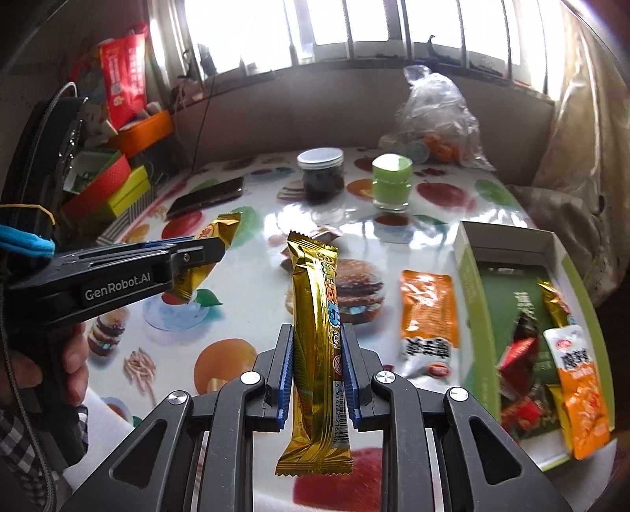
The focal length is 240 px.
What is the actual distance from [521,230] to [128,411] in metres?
0.463

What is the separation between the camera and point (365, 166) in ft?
1.398

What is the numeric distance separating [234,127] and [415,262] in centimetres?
57.7

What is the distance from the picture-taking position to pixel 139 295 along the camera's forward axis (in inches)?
3.19

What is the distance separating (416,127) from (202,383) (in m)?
0.510

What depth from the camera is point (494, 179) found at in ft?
1.145

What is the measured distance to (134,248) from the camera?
14.0 centimetres

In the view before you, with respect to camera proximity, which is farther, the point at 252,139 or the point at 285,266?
the point at 252,139

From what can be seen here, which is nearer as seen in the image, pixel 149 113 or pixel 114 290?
pixel 114 290

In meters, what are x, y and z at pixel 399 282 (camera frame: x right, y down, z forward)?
(0.083, 0.014, 0.225)

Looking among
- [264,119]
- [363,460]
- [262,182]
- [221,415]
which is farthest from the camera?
[264,119]

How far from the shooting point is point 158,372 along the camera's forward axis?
18.6cm

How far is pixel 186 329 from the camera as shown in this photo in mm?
219

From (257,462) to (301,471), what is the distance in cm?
8.8

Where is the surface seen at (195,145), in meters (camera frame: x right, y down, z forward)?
(-0.343, -0.355, 0.577)

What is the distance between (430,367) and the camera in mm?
157

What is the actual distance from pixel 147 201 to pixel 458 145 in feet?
2.313

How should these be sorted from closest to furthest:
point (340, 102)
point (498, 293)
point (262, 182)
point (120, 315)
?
point (498, 293), point (120, 315), point (262, 182), point (340, 102)

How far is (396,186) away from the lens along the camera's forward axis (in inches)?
11.24

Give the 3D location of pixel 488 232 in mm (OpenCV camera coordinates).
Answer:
(193, -40, 215)

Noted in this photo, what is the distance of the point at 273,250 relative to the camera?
0.286 m

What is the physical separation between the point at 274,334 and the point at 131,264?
0.480 ft
